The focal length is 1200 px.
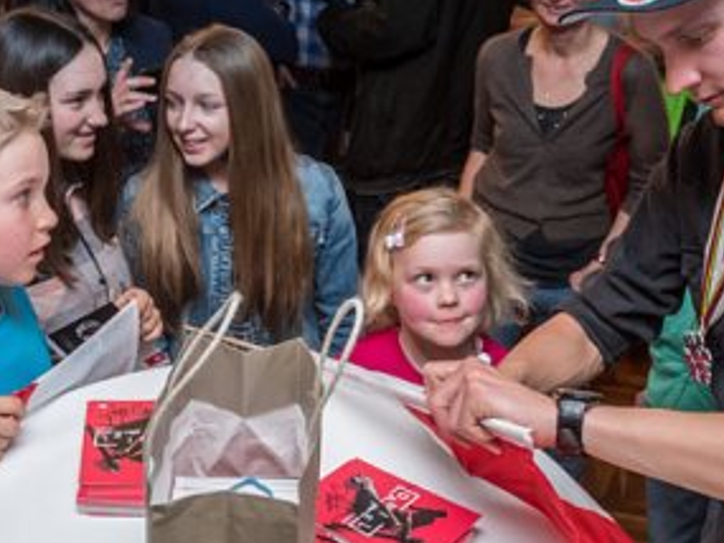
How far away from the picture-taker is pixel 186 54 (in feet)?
8.26

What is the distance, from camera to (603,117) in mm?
3170

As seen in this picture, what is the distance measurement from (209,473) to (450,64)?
258cm

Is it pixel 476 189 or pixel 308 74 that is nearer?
pixel 476 189

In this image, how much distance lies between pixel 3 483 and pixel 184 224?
103cm

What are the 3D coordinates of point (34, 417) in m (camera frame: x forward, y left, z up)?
(1.74, 0.49, -0.22)

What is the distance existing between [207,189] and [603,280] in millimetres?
1014

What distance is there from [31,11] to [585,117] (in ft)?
4.72

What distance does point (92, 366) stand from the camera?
6.00 ft

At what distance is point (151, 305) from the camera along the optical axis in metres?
2.17

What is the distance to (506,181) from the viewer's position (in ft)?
10.6

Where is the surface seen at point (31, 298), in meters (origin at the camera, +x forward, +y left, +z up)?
(2.34, 0.66, -0.05)

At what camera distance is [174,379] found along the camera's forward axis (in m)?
1.14

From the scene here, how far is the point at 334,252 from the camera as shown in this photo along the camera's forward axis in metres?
2.71

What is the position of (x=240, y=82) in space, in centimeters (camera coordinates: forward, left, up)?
(250, 26, 40)

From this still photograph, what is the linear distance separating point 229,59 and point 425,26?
125 cm

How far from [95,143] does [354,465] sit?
1.30 m

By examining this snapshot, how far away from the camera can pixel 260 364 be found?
131 cm

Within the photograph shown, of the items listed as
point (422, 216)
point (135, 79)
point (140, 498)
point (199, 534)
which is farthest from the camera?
point (135, 79)

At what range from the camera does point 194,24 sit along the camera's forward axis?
12.0 feet

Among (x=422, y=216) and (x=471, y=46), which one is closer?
(x=422, y=216)

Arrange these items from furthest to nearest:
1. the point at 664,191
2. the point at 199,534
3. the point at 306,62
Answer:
the point at 306,62
the point at 664,191
the point at 199,534

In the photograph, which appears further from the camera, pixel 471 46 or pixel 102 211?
pixel 471 46
